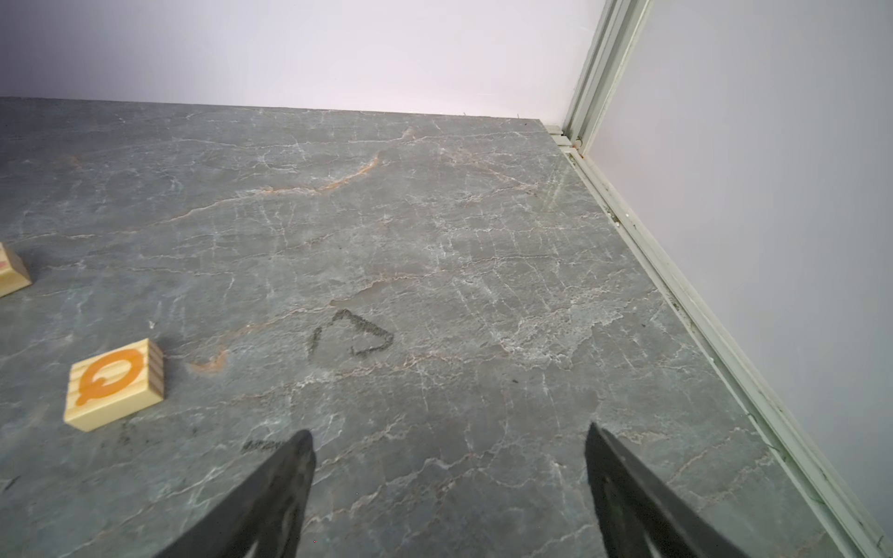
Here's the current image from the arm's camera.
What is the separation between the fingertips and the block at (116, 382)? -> Around 16.8 centimetres, I'd say.
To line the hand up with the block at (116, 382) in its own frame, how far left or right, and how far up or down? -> Shift 15.9 centimetres left and 2.3 centimetres down.
